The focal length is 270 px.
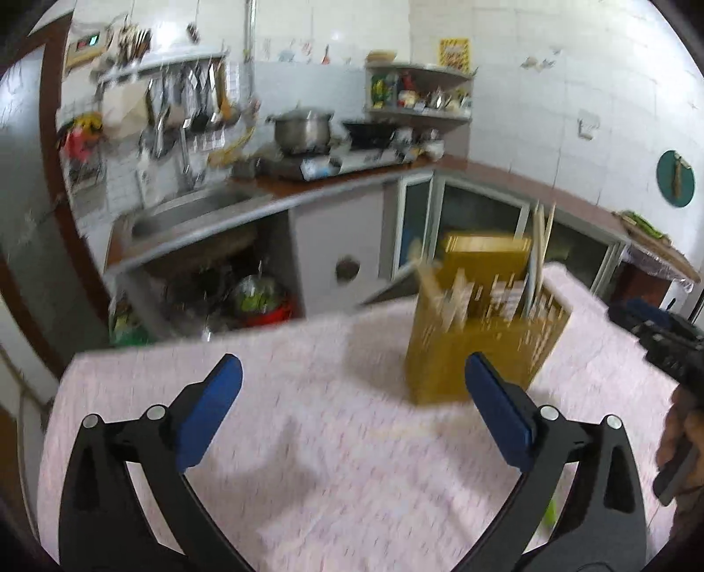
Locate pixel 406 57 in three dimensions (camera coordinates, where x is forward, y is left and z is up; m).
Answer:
(1.543, -0.424, 1.717)

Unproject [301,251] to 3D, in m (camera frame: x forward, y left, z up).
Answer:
(1.021, 0.191, 0.110)

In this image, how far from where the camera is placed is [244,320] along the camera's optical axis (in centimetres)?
103.4

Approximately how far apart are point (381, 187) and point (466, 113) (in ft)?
3.211

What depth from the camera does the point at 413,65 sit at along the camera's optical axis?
125.7 centimetres

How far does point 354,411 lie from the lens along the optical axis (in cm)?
26.6

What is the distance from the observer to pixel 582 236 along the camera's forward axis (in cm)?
92.1

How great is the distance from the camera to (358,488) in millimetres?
195

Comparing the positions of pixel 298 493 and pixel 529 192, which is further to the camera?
pixel 529 192

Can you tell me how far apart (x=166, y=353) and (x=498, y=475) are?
44.3 centimetres

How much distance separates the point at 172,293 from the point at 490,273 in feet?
4.432

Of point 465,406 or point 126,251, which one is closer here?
point 465,406

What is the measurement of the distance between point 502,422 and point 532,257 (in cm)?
23.2

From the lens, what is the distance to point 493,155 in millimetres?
1541

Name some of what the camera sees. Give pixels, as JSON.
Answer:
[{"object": "yellow utensil holder", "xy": [479, 348]}]

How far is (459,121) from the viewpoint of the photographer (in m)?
1.597

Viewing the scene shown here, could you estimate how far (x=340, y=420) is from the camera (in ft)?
0.842

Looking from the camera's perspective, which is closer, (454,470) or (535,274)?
(454,470)
